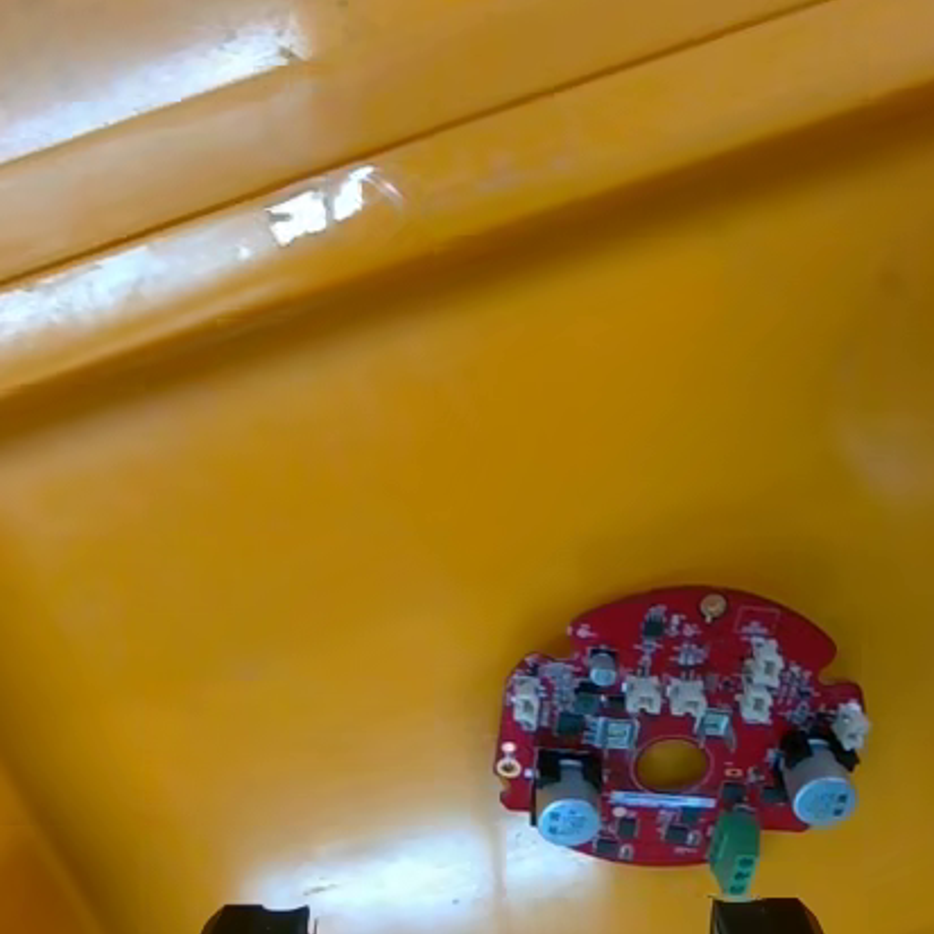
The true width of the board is 3 in.
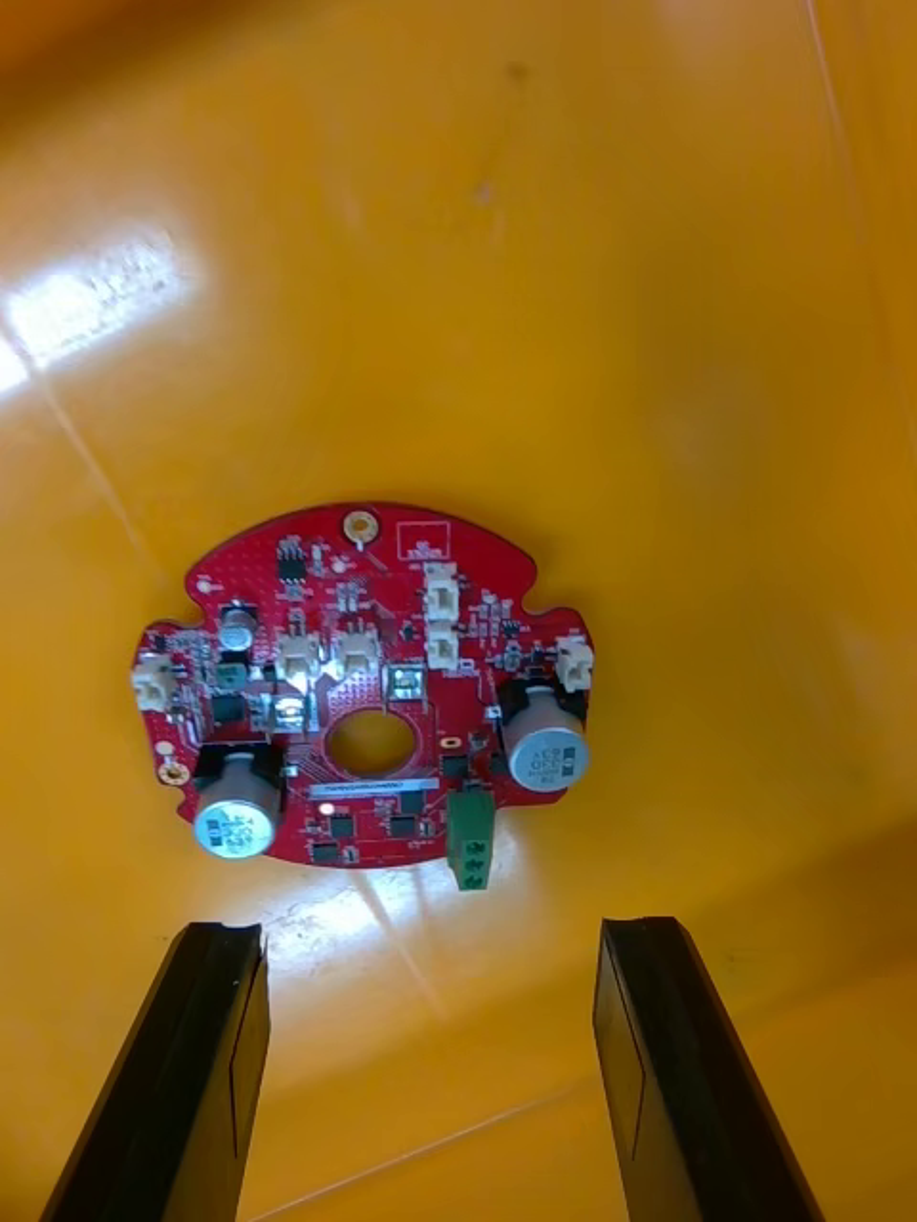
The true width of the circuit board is 4 in.
